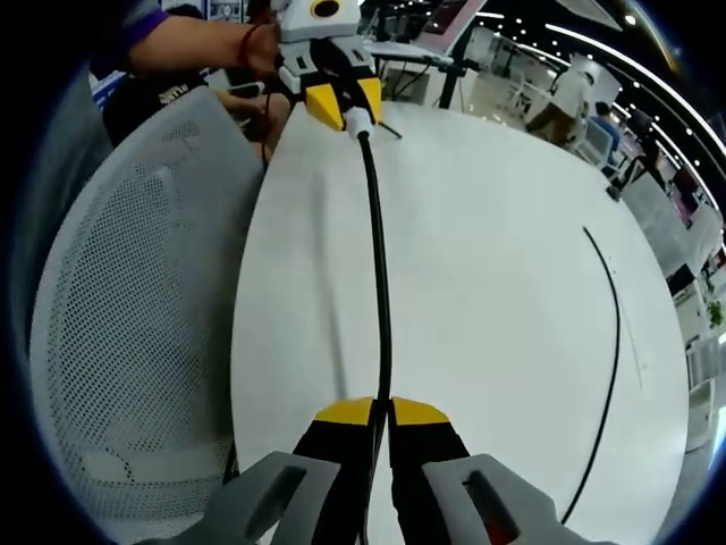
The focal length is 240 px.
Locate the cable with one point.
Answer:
(380, 305)

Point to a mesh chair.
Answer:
(126, 284)

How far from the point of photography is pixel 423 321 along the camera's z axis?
0.208m

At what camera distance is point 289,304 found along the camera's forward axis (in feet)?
0.664

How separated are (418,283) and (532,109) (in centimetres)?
435.6

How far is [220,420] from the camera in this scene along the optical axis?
0.157m

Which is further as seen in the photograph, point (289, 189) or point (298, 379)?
point (289, 189)

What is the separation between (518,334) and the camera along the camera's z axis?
8.34 inches

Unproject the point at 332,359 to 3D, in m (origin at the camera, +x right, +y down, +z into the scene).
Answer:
(-0.033, 0.061, 0.184)

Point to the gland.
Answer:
(361,120)

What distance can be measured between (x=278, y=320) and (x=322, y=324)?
3.9 cm

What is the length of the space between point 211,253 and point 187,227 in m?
0.039

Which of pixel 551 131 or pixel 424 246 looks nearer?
pixel 424 246

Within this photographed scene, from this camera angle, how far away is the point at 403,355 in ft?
0.630

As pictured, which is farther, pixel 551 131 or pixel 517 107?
pixel 517 107

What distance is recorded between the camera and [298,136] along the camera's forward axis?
342 mm

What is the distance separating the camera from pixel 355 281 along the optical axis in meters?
0.221

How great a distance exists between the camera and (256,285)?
207 millimetres

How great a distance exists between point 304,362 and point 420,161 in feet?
1.044

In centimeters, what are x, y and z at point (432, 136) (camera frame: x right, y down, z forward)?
(11.1, -27.6, 38.4)
